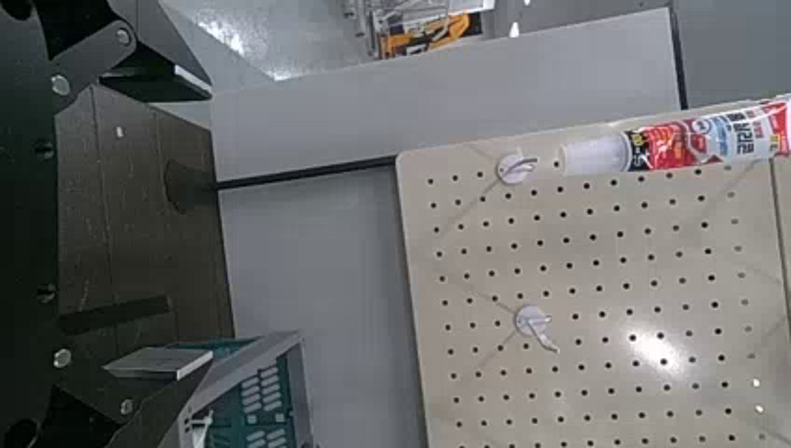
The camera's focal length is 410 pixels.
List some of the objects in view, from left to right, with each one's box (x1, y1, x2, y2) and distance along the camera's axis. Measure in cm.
beige pegboard: [397, 121, 791, 448]; 46.0 cm
white plastic hook: [496, 153, 537, 185]; 45.9 cm
white plastic hook: [515, 304, 560, 353]; 46.2 cm
red white sealant tube: [562, 97, 791, 175]; 33.9 cm

